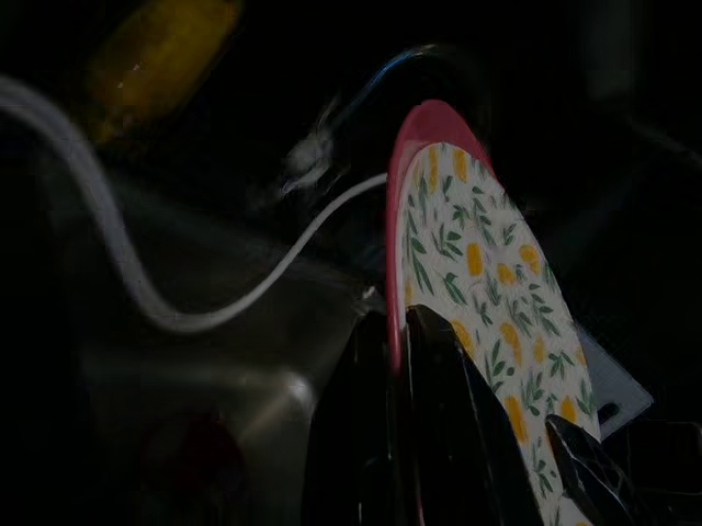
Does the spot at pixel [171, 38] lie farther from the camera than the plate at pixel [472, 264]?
Yes.
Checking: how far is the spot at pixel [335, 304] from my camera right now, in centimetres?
65.7 centimetres.
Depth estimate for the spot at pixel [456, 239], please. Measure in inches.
6.9 inches.
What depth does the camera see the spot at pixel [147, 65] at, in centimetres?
36.9 centimetres.
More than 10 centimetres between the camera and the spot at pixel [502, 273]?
Yes.
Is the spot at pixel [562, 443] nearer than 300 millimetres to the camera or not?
Yes.
